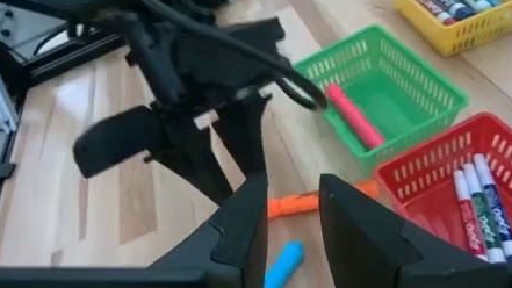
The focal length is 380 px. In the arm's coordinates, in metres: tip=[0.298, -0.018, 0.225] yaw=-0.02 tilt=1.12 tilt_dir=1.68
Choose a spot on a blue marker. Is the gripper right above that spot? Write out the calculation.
Blue marker: at (506, 237)
Where the gripper would land: below the image
Gap right in the image ≈ 0.127 m
Gap up in the image ≈ 0.069 m
Image right, in the arm's axes = (cos(yaw), sin(yaw)) = (cos(-0.02), sin(-0.02)) = (1.000, -0.020)
Image up, in the arm's axes = (-sin(yaw), cos(yaw)) = (0.020, 1.000)
Move = gap right × image right + gap up × image up = 0.127 × (1.000, -0.020) + 0.069 × (0.020, 1.000) = (0.128, 0.066) m
New position = tip + move = (0.298, -0.018) + (0.128, 0.066) = (0.426, 0.048) m
Distance to move = √(0.128² + 0.066²) = 0.144 m
Lined up (within 0.02 m)? 0.144 ≥ 0.02, so no
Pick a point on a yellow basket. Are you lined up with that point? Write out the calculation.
Yellow basket: at (455, 37)
Where the gripper would land: below the image
Gap right in the image ≈ 0.160 m
Gap up in the image ≈ 0.285 m
Image right, in the arm's axes = (cos(yaw), sin(yaw)) = (cos(-0.02), sin(-0.02)) = (1.000, -0.020)
Image up, in the arm's axes = (-sin(yaw), cos(yaw)) = (0.020, 1.000)
Move = gap right × image right + gap up × image up = 0.160 × (1.000, -0.020) + 0.285 × (0.020, 1.000) = (0.166, 0.282) m
New position = tip + move = (0.298, -0.018) + (0.166, 0.282) = (0.464, 0.264) m
Distance to move = √(0.166² + 0.282²) = 0.327 m
Lined up (within 0.02 m)? 0.327 ≥ 0.02, so no
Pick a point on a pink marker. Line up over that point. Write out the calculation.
Pink marker: at (365, 130)
Where the gripper would land: below the image
Gap right in the image ≈ 0.043 m
Gap up in the image ≈ 0.191 m
Image right, in the arm's axes = (cos(yaw), sin(yaw)) = (cos(-0.02), sin(-0.02)) = (1.000, -0.020)
Image up, in the arm's axes = (-sin(yaw), cos(yaw)) = (0.020, 1.000)
Move = gap right × image right + gap up × image up = 0.043 × (1.000, -0.020) + 0.191 × (0.020, 1.000) = (0.047, 0.190) m
New position = tip + move = (0.298, -0.018) + (0.047, 0.190) = (0.345, 0.172) m
Distance to move = √(0.047² + 0.190²) = 0.196 m
Lined up before the move (within 0.02 m)? 0.196 ≥ 0.02, so no
